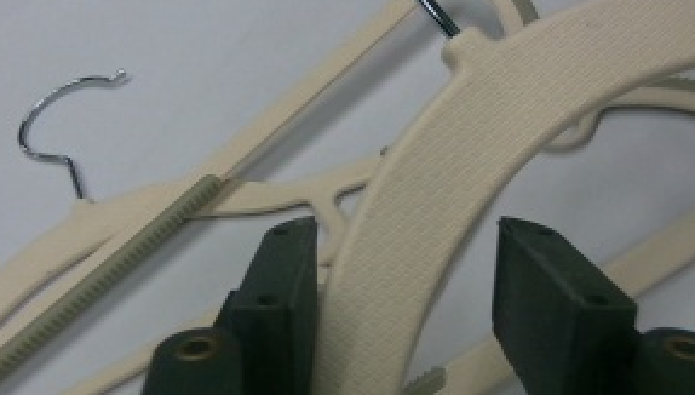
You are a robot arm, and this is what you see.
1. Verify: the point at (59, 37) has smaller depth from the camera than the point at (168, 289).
No.
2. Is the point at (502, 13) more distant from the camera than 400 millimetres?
No.
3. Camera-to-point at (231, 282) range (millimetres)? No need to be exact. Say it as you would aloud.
One hundred sixty-nine millimetres.
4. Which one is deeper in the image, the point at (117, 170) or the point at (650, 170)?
The point at (117, 170).
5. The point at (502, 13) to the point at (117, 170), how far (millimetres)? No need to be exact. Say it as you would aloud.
One hundred sixty-one millimetres.
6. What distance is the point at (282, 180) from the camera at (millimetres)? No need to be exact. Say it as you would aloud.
One hundred ninety-one millimetres.
